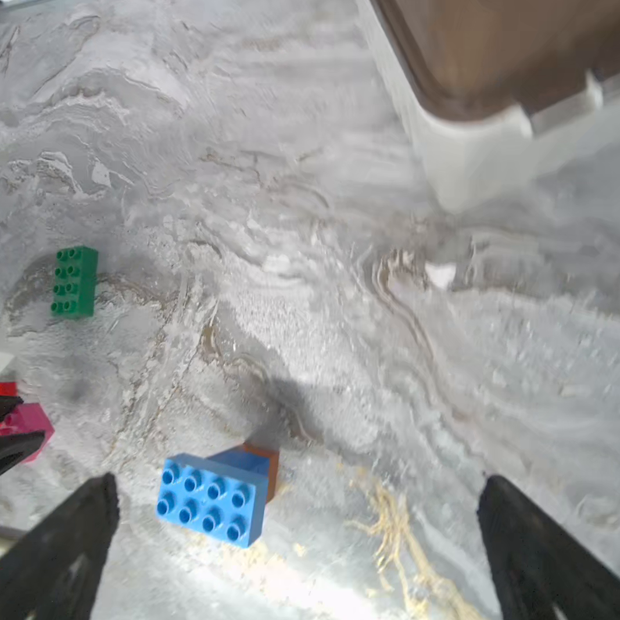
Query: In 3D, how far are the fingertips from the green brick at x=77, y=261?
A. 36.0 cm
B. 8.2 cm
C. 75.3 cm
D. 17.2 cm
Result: A. 36.0 cm
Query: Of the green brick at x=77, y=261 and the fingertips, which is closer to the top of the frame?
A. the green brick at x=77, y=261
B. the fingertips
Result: A. the green brick at x=77, y=261
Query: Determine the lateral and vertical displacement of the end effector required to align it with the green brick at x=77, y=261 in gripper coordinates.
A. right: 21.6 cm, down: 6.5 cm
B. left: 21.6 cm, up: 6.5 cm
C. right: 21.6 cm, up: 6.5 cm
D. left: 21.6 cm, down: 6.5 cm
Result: D. left: 21.6 cm, down: 6.5 cm
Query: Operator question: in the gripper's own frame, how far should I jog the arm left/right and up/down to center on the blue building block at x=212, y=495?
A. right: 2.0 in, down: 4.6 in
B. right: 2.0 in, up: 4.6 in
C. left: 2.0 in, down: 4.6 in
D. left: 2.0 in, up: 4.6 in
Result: C. left: 2.0 in, down: 4.6 in
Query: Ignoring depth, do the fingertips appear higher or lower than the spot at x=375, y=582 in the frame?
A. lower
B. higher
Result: B. higher
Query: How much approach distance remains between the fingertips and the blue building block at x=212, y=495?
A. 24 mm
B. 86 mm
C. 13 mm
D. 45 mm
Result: B. 86 mm
